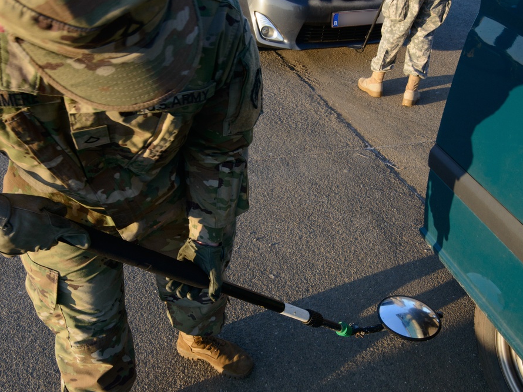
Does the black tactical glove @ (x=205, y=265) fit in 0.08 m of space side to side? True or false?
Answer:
false
